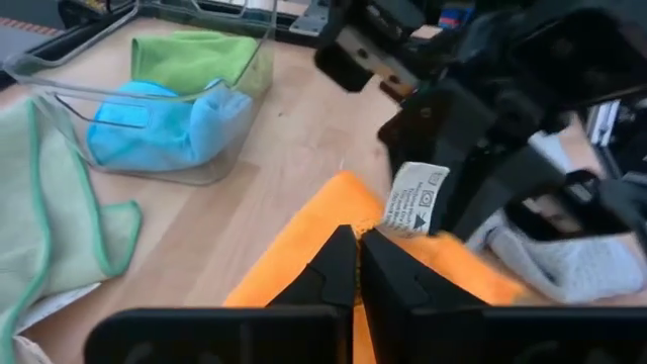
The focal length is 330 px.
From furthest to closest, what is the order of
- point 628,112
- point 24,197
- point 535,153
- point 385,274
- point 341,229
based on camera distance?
point 628,112, point 24,197, point 535,153, point 341,229, point 385,274

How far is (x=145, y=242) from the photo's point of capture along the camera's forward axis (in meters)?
0.27

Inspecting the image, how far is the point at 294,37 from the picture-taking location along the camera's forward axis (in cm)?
52.4

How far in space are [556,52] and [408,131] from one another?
0.224ft

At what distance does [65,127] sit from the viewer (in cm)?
33.5

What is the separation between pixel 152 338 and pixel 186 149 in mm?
288

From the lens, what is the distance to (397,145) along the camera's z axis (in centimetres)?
17.7

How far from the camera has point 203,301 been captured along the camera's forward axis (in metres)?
0.24

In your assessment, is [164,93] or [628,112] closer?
[164,93]

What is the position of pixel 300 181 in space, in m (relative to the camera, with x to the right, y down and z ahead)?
(-0.025, -0.003, 0.328)

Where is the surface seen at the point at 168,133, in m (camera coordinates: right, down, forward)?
(-0.145, -0.047, 0.299)

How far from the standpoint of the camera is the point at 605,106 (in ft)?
1.37

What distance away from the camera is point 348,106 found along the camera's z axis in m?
0.42

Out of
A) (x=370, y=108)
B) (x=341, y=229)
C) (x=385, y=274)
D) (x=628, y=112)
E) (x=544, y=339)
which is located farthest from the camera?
(x=628, y=112)

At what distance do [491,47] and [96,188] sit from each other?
0.33m

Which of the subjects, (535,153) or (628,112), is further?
(628,112)

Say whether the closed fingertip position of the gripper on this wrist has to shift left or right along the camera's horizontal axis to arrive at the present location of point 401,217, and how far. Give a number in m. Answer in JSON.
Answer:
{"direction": "right", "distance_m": 0.021}

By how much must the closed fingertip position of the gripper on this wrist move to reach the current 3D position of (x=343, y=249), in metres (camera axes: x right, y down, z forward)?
(-0.006, -0.002, -0.024)

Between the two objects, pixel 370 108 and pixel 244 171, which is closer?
pixel 244 171

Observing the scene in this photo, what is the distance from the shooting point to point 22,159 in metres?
0.30

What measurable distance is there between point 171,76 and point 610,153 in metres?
0.55

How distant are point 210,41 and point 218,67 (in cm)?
4.8

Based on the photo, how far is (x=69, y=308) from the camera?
227mm

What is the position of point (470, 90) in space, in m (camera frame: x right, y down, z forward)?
(0.063, -0.041, 0.141)

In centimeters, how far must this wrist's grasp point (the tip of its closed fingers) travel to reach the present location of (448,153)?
6.6

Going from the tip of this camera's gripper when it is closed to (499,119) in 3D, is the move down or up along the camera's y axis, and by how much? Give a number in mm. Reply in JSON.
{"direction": "up", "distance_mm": 48}

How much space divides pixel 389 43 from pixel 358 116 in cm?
25.1
